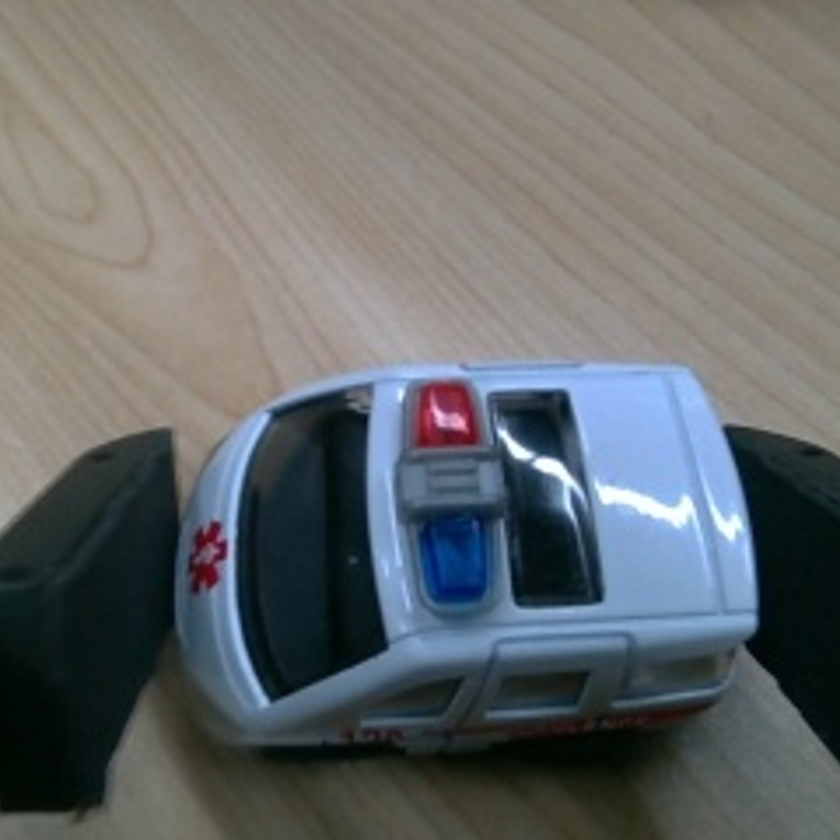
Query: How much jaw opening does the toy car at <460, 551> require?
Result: 1.5 inches.
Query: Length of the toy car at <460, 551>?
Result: 2.3 inches.
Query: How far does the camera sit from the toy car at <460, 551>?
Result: 2.8 inches.
